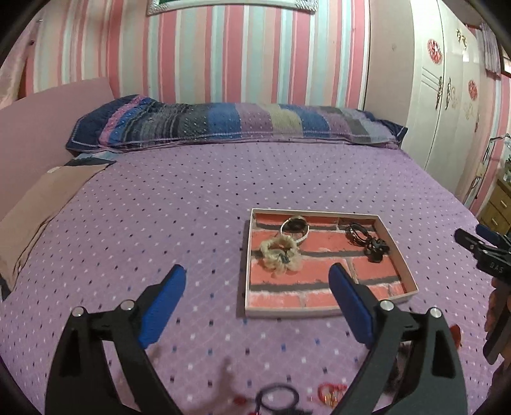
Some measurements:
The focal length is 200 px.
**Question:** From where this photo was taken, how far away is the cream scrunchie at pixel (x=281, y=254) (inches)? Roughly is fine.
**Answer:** That's 14 inches.

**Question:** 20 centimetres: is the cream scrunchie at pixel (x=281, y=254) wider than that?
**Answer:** nope

